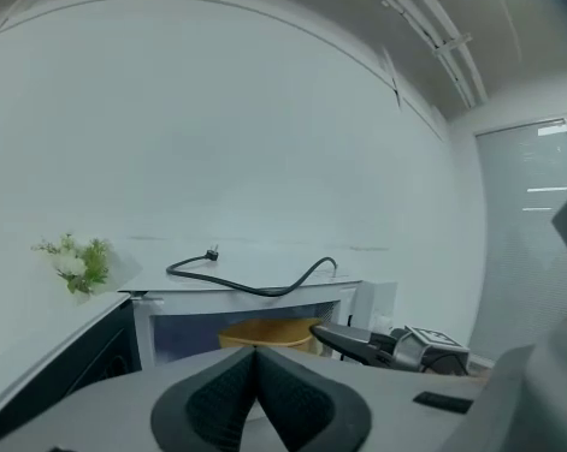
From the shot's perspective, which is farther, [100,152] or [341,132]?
[341,132]

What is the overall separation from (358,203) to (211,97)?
698 millimetres

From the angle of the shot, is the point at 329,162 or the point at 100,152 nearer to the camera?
the point at 100,152

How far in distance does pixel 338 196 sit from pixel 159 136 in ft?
2.182

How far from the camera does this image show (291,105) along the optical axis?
2.218 feet

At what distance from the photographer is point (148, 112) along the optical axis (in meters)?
0.432

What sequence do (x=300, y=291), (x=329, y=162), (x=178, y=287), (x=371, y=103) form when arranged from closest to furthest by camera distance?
(x=178, y=287) < (x=300, y=291) < (x=329, y=162) < (x=371, y=103)

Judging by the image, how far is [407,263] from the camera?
38.32 inches

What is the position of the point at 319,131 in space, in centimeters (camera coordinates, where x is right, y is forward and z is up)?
(15.3, 72.5, 39.1)

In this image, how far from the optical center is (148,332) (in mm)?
154

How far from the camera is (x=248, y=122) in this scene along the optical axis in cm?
58.3

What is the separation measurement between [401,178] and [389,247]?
43.6 cm

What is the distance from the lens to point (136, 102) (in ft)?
1.359

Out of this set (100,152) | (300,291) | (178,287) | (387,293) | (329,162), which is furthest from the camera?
(329,162)

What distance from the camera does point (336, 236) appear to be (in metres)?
0.709

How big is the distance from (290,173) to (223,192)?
0.248 metres

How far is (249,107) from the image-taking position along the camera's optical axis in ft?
1.936

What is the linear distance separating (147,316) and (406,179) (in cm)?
132.5

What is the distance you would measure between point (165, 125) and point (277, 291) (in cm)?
57.4

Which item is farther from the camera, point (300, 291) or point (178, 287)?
point (300, 291)

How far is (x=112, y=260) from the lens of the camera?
35.3 cm

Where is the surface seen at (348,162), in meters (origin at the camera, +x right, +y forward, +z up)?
(0.287, 0.785, 0.280)

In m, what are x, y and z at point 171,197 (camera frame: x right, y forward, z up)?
(-0.307, 0.449, 0.086)
